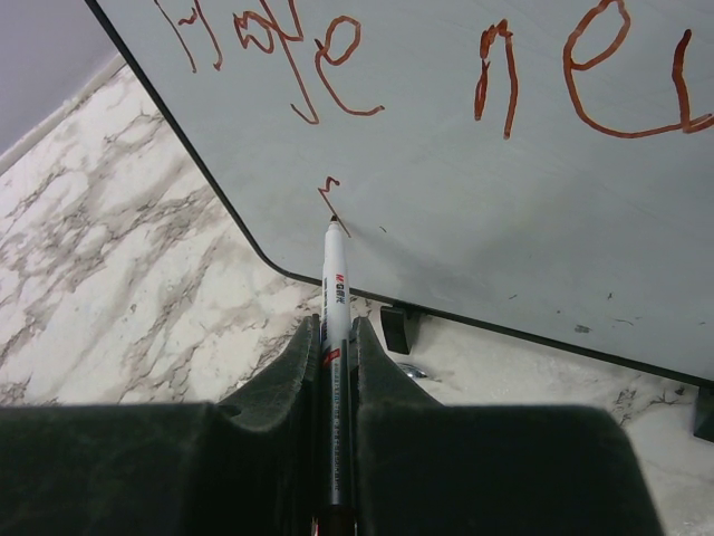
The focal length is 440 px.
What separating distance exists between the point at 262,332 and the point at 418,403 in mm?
229

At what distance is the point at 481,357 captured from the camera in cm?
23.0

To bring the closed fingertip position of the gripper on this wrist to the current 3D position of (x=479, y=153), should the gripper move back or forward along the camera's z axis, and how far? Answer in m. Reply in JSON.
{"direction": "back", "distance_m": 0.019}

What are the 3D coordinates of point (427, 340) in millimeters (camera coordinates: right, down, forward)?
(38, 38, 244)

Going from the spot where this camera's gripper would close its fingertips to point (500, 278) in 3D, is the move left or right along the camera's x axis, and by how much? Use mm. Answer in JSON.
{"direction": "right", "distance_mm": 62}

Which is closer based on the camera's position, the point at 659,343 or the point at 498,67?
the point at 498,67

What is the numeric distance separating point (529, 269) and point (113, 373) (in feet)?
1.075

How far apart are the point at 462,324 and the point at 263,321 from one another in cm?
13.4

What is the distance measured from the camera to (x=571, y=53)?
0.096m

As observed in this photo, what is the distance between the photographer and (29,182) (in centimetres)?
48.9

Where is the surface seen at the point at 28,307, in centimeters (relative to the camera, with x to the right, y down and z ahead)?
(-32.4, 3.5, 42.1)

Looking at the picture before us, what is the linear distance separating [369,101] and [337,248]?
0.060 m

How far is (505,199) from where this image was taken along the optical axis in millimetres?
140

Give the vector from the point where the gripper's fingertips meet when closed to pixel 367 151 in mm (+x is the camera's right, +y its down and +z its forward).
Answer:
(8, -62, 4)

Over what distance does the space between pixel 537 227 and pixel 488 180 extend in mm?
24

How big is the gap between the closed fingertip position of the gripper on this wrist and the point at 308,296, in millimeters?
140

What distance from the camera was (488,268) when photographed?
0.571 feet

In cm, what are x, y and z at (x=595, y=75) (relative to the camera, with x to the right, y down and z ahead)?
(5.3, -4.4, 9.7)

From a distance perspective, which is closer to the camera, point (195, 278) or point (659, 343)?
point (659, 343)

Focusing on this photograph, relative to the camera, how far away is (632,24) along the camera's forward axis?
0.282 feet

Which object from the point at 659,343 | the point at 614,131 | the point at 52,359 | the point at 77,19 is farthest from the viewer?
the point at 77,19

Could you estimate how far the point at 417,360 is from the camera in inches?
9.59

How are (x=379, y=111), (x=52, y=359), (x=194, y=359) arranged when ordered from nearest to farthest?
(x=379, y=111) → (x=194, y=359) → (x=52, y=359)

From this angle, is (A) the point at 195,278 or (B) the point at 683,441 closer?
(B) the point at 683,441

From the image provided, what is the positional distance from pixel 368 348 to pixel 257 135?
109mm

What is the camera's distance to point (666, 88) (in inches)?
3.62

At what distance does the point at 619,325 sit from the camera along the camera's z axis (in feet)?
0.532
